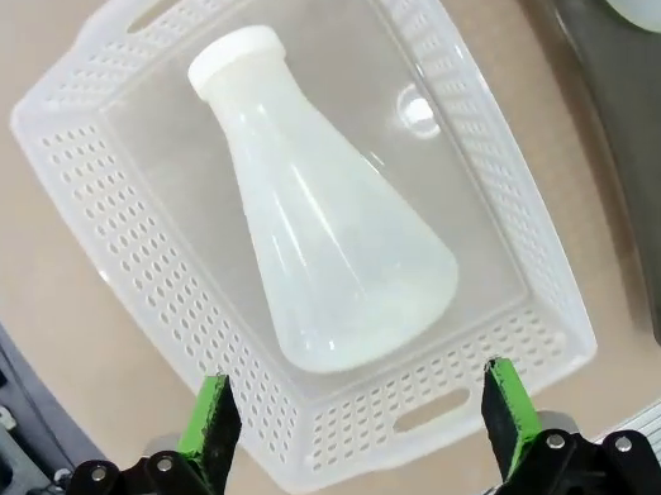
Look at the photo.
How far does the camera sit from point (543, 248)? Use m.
0.214 metres
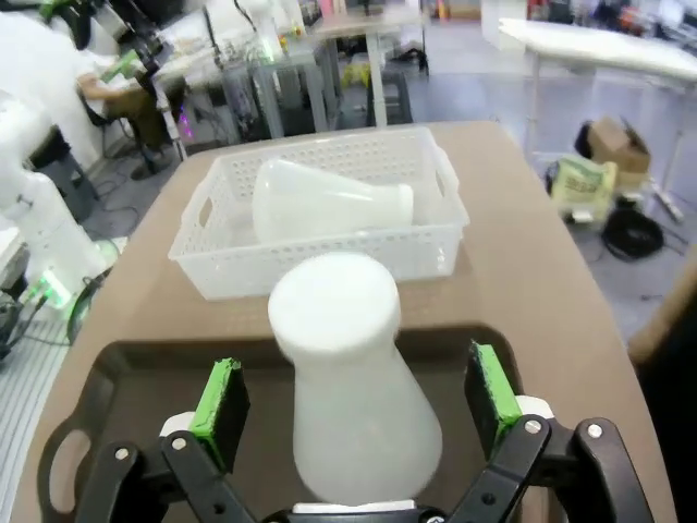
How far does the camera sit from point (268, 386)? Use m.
0.321 metres
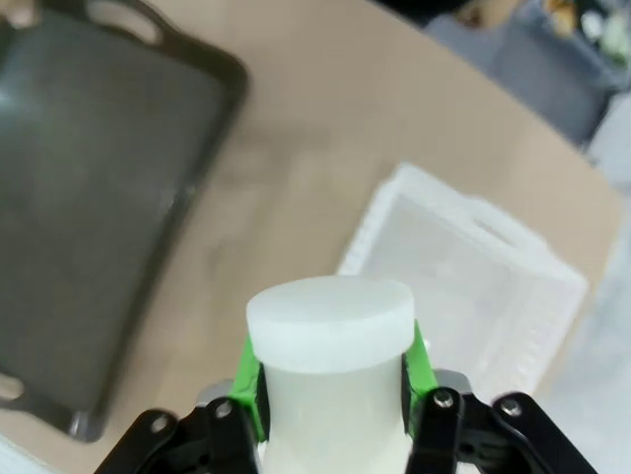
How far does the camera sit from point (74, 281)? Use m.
0.334 metres
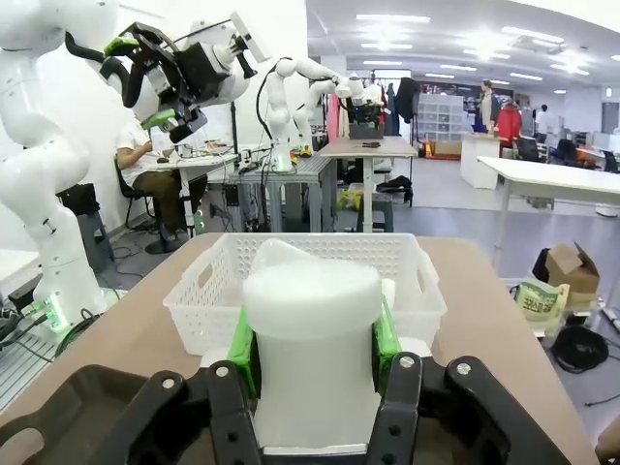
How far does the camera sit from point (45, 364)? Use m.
0.504 metres
